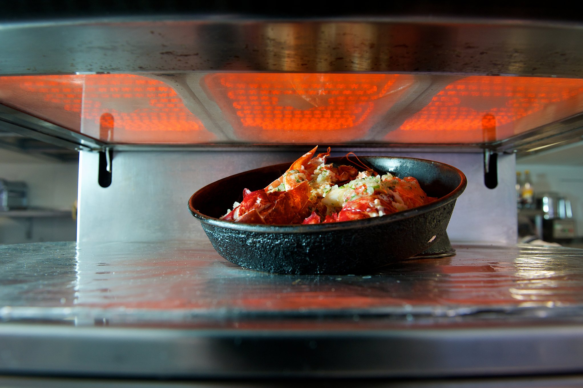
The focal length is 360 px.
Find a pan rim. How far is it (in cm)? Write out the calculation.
Pixel: (330, 225)
Endpoints: (193, 216), (461, 193)
Apparent span = √((461 − 193)² + (216 − 193)²) = 269 px
Physical span ≈ 19.2 cm
Distance from the camera = focal length × physical span / apparent span = 360 × 19.2 / 269 = 25.7 cm
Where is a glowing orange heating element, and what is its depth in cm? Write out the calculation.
Pixel: (302, 102)
Endpoints: (219, 104), (411, 83)
Apparent span = √((411 − 219)² + (104 − 83)²) = 193 px
Physical span ≈ 19.7 cm
Distance from the camera = focal length × physical span / apparent span = 360 × 19.7 / 193 = 36.7 cm
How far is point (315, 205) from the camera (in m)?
0.341
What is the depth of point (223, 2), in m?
0.220
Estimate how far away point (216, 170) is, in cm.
54.7
